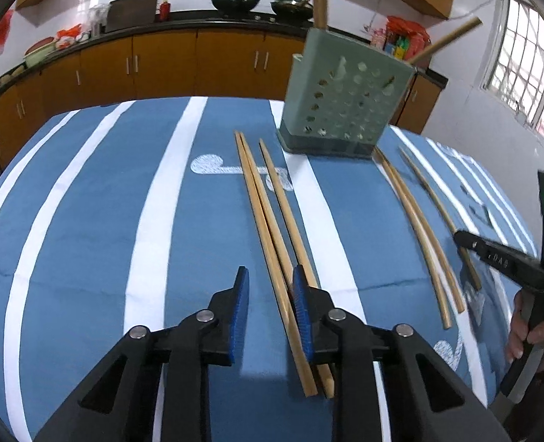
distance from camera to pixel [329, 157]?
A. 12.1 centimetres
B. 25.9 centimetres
B
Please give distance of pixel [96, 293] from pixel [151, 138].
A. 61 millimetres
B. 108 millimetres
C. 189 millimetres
C
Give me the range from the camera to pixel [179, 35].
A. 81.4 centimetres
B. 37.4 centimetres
A
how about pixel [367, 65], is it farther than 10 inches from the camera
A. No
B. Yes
A
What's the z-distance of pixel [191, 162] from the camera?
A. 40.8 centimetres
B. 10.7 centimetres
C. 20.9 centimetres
C
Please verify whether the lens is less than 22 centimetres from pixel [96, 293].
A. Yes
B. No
A
